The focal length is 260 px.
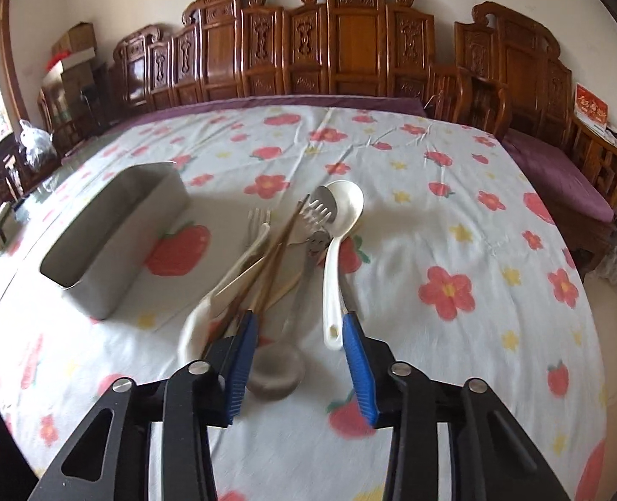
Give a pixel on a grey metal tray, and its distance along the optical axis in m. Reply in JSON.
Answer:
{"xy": [119, 239], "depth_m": 0.204}

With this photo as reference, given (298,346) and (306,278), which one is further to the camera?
(306,278)

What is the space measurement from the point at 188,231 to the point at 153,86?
63.66 inches

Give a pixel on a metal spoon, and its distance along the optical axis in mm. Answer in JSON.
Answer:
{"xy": [278, 369], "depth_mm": 158}

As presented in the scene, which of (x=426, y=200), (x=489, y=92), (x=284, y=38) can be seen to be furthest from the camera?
(x=284, y=38)

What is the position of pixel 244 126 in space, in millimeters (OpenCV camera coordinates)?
(-132, -260, 497)

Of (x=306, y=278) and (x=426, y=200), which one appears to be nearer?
(x=306, y=278)

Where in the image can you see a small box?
(1,227)

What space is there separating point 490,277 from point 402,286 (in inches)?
3.81

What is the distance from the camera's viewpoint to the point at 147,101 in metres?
1.276

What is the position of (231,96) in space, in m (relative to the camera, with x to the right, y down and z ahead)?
(-0.400, -0.817, 1.170)

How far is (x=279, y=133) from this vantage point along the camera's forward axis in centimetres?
45.0

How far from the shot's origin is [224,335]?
18.4 cm

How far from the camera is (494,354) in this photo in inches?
6.27

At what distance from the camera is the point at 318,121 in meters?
0.486

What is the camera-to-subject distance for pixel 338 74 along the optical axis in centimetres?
100.0

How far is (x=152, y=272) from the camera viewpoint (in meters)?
0.237

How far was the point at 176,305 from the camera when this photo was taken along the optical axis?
20.9 centimetres

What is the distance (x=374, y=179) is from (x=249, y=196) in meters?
0.162

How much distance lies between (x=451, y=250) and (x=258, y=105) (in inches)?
40.35
